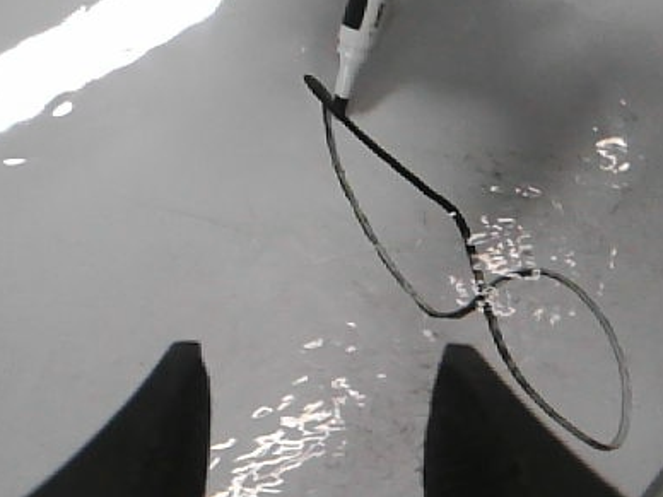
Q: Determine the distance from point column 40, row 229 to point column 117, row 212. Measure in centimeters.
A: 2.2
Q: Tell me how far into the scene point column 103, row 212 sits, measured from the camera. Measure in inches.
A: 9.8
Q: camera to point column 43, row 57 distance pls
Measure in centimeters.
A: 26.1
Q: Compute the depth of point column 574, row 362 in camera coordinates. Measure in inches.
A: 11.1
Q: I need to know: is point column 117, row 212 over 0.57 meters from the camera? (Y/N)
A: N
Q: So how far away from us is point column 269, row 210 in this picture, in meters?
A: 0.268
